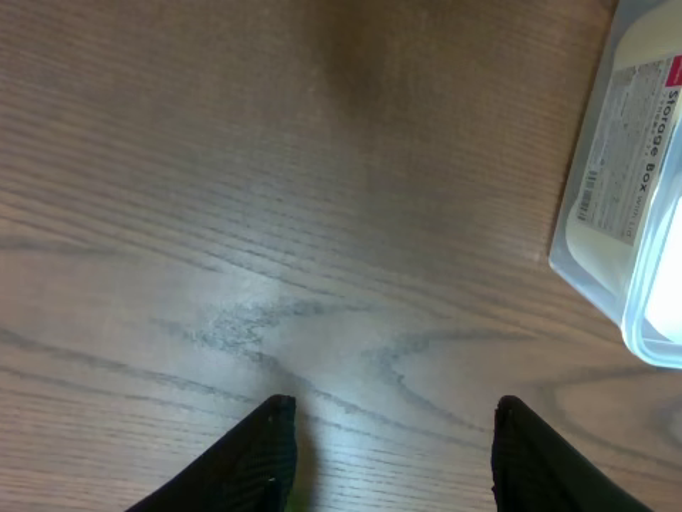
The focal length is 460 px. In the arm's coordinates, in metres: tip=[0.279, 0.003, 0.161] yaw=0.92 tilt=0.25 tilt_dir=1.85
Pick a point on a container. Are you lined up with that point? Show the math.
Container: pixel (662, 132)
Going straight down, the gripper lands at: (338, 243)
Gap right in the image ≈ 0.125 m
Gap up in the image ≈ 0.062 m
Image right, in the arm's axes = (cos(yaw), sin(yaw)) = (cos(0.92), sin(0.92)) = (0.606, 0.796)
Image up, in the arm's axes = (-sin(yaw), cos(yaw)) = (-0.796, 0.606)
Move = gap right × image right + gap up × image up = 0.125 × (0.606, 0.796) + 0.062 × (-0.796, 0.606) = (0.026, 0.137) m
New position = tip + move = (0.279, 0.003) + (0.026, 0.137) = (0.305, 0.140) m
Length of the move = √(0.026² + 0.137²) = 0.139 m
Lined up (within 0.02 m)? 0.139 ≥ 0.02, so no
